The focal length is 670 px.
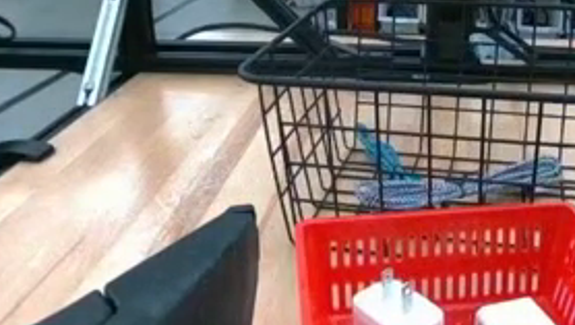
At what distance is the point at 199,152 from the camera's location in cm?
58.2

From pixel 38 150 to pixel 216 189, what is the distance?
17.5cm

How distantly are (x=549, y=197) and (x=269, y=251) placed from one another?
207 millimetres

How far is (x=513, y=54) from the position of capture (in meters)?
0.707

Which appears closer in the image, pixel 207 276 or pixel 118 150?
pixel 207 276

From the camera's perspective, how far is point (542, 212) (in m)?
0.350

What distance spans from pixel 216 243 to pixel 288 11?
66.9 centimetres

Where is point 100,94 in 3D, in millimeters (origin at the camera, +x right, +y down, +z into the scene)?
(-191, -72, 709)

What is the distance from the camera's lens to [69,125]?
655 millimetres

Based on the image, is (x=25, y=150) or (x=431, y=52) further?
(x=431, y=52)

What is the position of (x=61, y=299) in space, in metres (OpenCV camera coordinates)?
(-0.129, 0.078, 0.405)

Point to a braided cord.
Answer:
(458, 191)

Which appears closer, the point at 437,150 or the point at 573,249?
the point at 573,249

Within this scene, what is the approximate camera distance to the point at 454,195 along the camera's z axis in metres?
0.476

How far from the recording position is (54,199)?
51.8 centimetres

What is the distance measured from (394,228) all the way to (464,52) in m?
0.398

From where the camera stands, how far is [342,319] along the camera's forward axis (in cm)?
34.5

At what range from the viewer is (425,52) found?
0.713 metres
